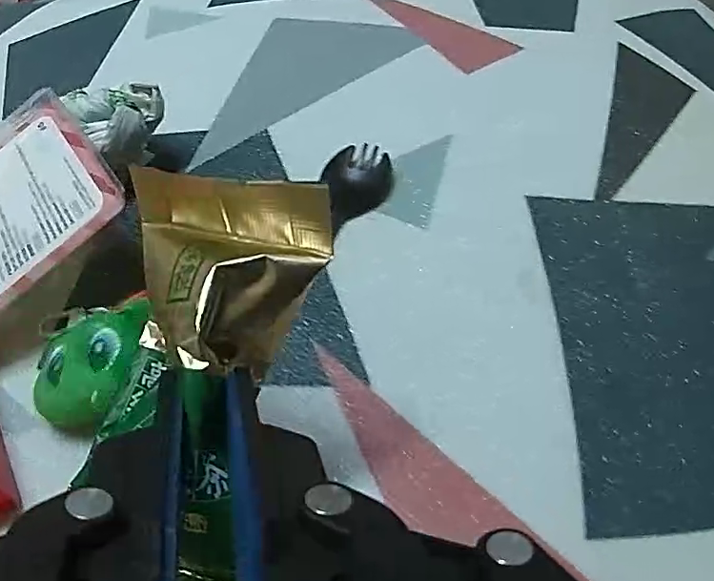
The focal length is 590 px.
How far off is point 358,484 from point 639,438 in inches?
3.66

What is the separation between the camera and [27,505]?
0.518 feet

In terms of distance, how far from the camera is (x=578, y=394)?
18.4 centimetres

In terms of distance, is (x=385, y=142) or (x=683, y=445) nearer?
(x=683, y=445)

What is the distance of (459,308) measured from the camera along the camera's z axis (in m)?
0.207

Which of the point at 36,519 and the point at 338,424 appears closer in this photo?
the point at 36,519

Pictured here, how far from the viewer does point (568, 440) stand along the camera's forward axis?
174 millimetres

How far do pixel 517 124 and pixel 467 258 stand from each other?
92mm

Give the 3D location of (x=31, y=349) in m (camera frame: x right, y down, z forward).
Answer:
(-0.121, 0.024, 0.196)

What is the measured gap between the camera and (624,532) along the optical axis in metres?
0.154

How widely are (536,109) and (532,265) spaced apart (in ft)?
0.344

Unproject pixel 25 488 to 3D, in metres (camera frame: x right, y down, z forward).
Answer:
(-0.104, 0.068, 0.161)

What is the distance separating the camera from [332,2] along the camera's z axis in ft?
1.198

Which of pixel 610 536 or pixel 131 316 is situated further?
pixel 131 316

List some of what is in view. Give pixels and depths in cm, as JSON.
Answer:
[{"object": "green packet", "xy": [201, 484], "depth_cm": 11.2}, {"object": "table", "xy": [630, 302], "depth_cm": 20.6}]

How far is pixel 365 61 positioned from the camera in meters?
0.313

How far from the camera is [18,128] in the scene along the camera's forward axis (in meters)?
0.232

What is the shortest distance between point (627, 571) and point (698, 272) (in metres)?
0.124
